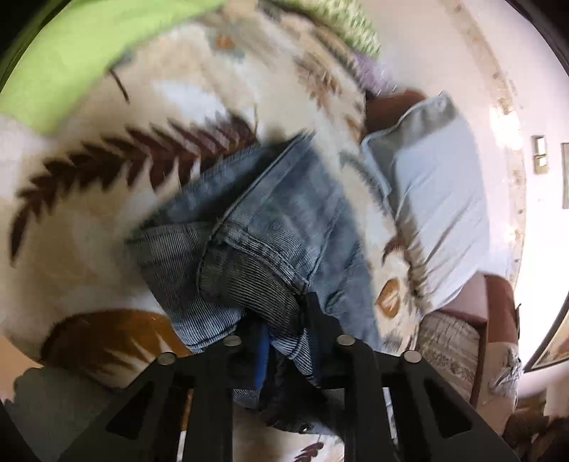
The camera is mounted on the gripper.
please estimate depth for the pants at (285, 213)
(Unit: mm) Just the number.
151
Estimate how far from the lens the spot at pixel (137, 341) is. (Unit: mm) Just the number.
107
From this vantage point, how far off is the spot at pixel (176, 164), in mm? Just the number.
140
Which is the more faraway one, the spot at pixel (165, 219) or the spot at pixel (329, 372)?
spot at pixel (165, 219)
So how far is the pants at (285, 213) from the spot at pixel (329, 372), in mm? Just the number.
108
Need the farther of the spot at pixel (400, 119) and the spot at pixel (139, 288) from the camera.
spot at pixel (400, 119)
